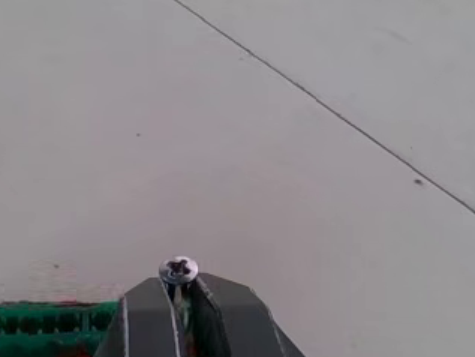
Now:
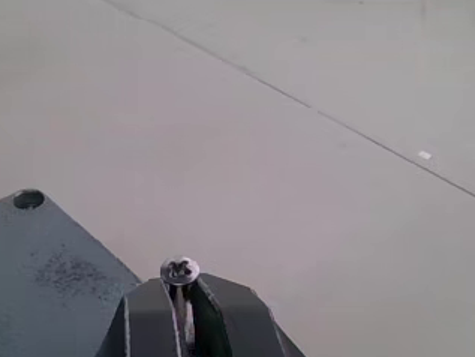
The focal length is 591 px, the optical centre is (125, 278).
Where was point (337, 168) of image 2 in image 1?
[119, 7]
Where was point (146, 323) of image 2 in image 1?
on the gripper
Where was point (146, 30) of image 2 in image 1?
out of view
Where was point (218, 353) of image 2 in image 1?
on the gripper
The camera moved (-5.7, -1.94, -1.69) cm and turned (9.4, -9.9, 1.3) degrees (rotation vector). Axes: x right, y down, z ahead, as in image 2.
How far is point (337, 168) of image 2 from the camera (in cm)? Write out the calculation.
Match in image 1: (119, 7)
Lens distortion: small
With the camera's turn undone = (119, 7) rotated by (-9.4, 9.9, -1.3) degrees = (215, 114)
Parallax in x = 215 − 337 = -122 px
Pixels from centre = 215 − 125 = 90 px
Depth = (focal length × move right − pixels from centre × move ahead) / parallax = (591 × (-5.7) − 90 × (-1.69)) / (-122) = (-3368.7 − (-152.1)) / (-122) = -3216.6 / (-122) = 26.4 cm
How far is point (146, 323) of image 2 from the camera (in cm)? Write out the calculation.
Match in image 1: it moves with the camera, so can't triangulate
Depth ≈ 8.0 cm
